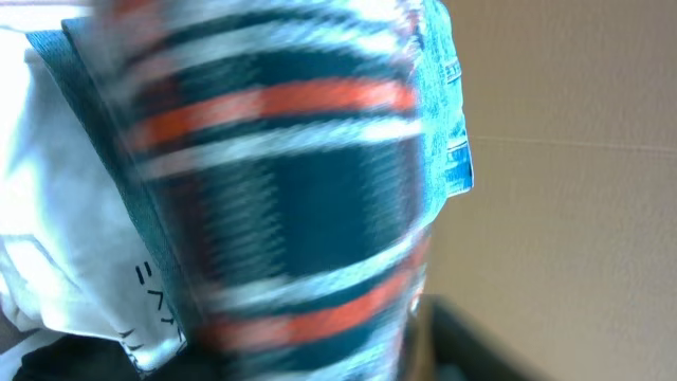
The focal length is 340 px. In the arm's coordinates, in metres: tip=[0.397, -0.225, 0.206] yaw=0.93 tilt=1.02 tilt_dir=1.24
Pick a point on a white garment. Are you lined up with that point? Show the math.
White garment: at (76, 262)
Where the gripper would land, going straight down: (120, 234)
Gap right in the image ≈ -0.016 m
Gap up in the image ≈ -0.010 m
Image right, in the arm's axes = (cos(yaw), sin(yaw)) = (cos(0.93), sin(0.93)) = (0.598, 0.802)
Image up, in the arm's axes = (-sin(yaw), cos(yaw)) = (-0.802, 0.598)
Move = gap right * image right + gap up * image up = -0.016 * (0.598, 0.802) + (-0.010) * (-0.802, 0.598) = (-0.002, -0.019) m
Target = tip + move = (0.397, -0.225) + (-0.002, -0.019) = (0.395, -0.244) m
Distance to move = sqrt((-0.002)^2 + (-0.019)^2) = 0.019 m
Lined up (within 0.02 m)? 0.019 < 0.02, so yes
